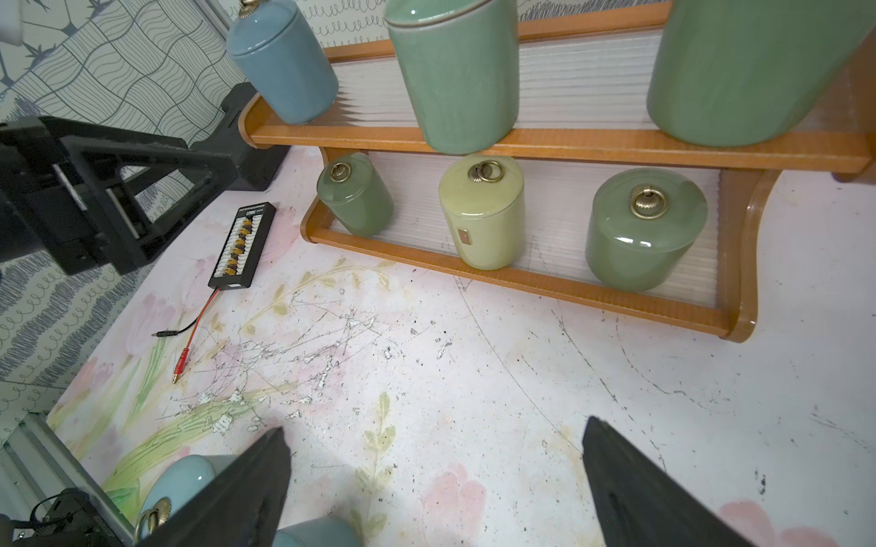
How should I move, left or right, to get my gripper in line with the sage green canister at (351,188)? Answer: The sage green canister at (351,188)? left.
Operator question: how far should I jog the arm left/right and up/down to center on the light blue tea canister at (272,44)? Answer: Needs 14.2 cm to the left and 13.0 cm up to point at the light blue tea canister at (272,44).
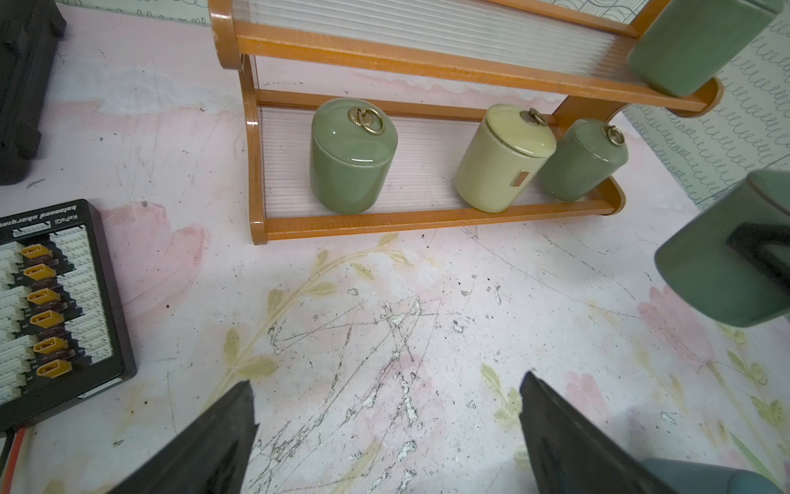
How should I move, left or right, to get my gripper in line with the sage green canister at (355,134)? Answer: The sage green canister at (355,134)? left.
